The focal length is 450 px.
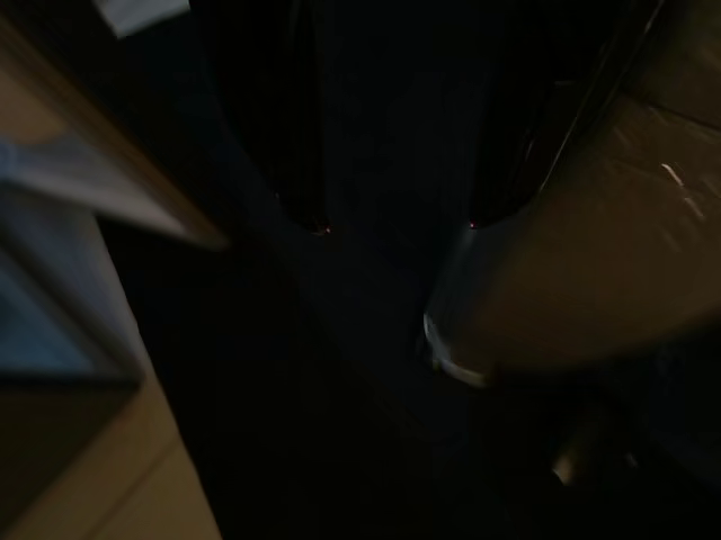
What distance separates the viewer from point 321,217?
100mm

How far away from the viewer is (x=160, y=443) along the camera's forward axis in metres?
0.596

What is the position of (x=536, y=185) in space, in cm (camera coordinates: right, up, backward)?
(3.4, 1.8, -8.6)

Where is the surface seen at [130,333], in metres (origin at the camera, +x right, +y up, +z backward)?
(-0.335, -0.081, -0.636)

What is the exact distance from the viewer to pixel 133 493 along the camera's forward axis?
584mm

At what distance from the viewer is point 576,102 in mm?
68

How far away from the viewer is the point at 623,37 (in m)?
0.060

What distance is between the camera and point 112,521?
0.570 metres

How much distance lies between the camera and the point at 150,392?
24.18 inches

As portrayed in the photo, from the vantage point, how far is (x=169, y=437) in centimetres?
59.7

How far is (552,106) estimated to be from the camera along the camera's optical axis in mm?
69
